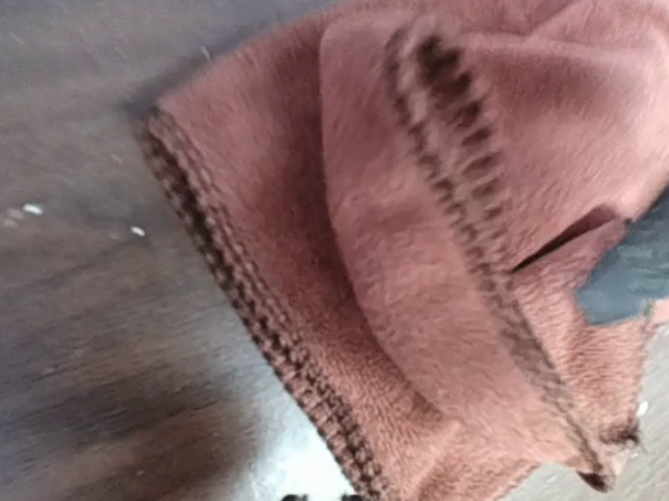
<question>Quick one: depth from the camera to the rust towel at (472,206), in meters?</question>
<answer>approx. 0.096 m</answer>
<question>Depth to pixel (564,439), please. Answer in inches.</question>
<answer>approx. 4.0 in</answer>
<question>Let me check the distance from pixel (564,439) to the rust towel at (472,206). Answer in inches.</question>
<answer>approx. 2.2 in</answer>
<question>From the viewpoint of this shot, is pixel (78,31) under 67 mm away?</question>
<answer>no</answer>
